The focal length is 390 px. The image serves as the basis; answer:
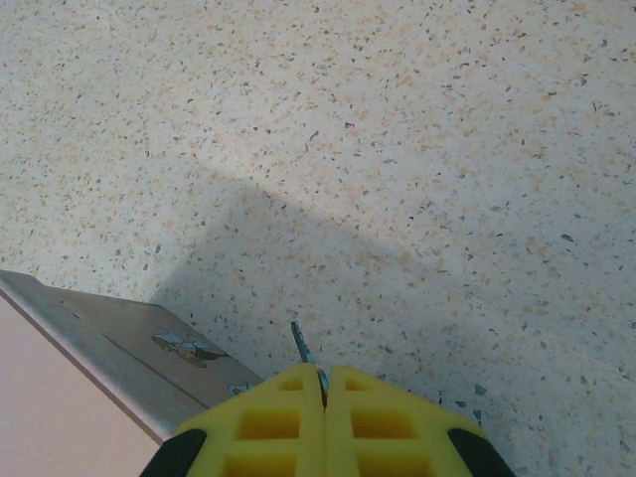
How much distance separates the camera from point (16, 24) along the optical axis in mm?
304

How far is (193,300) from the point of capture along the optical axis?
19.5 centimetres

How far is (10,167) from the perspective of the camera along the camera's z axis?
26.2cm

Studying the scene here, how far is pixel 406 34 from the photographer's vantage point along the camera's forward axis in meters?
0.200

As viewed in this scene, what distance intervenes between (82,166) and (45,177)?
0.031 meters

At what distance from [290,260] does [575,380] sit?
12.4cm

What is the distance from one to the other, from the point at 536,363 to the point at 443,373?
3.4 cm

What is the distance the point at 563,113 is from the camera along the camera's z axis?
0.547ft

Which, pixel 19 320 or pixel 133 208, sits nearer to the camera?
pixel 19 320

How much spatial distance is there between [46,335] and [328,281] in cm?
10.7

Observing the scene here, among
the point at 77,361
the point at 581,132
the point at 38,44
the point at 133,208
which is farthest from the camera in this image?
the point at 38,44

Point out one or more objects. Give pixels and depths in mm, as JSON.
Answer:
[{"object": "thin silvery key", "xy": [301, 344], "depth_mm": 170}]

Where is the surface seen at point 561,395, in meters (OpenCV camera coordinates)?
(0.089, 0.056, 0.141)

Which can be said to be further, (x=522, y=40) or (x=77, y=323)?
(x=522, y=40)

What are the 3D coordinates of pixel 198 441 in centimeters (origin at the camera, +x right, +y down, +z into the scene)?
(-1.9, 3.1, 6.0)

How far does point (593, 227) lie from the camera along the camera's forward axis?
0.152 meters

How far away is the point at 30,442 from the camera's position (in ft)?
0.340

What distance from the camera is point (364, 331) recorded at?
0.167 metres
